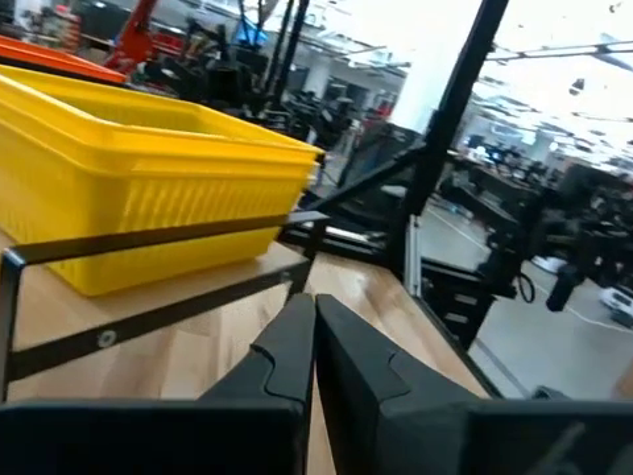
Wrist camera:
- Does the camera see the spot at pixel x=178, y=194 at a greater distance than the spot at pixel x=257, y=232? (Y/N)
- N
- I'd like the distance from the camera to the spot at pixel x=36, y=108. No need to be exact. Write numbers in words.
- fourteen centimetres
- Find the distance between the spot at pixel x=128, y=61 and the spot at pixel x=75, y=408. No need to be exact. Write numbers in words.
- sixty-eight centimetres
- Please identify which of the spot at pixel x=191, y=397 and the spot at pixel x=128, y=61 is nearest the camera.
- the spot at pixel x=191, y=397
- The spot at pixel x=75, y=408 is less than 1.9 centimetres from camera, true? (Y/N)
- N
- Estimate, in the real 3D scene, the distance from the spot at pixel x=257, y=232 to the spot at pixel x=191, y=397. No need to be exact. Write numbers in words.
- eighteen centimetres
- Checking: how far is the spot at pixel x=110, y=217 from my camera right now? No need to be exact. Write numbers in words.
- fifteen centimetres
